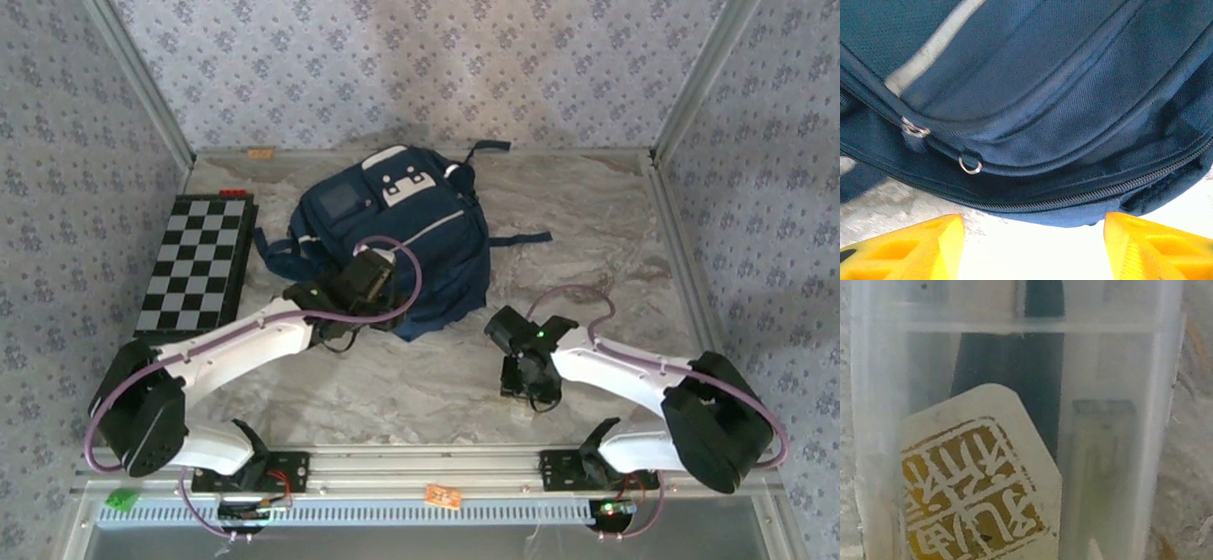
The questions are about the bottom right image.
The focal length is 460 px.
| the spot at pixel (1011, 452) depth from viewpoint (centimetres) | 6.5 |
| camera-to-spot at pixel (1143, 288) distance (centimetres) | 6.7 |
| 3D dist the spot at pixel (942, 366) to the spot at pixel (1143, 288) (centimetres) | 3.1 |
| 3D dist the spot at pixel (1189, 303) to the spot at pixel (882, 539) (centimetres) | 6.0 |
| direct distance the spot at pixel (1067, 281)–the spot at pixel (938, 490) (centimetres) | 3.4 |
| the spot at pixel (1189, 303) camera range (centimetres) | 7.3 |
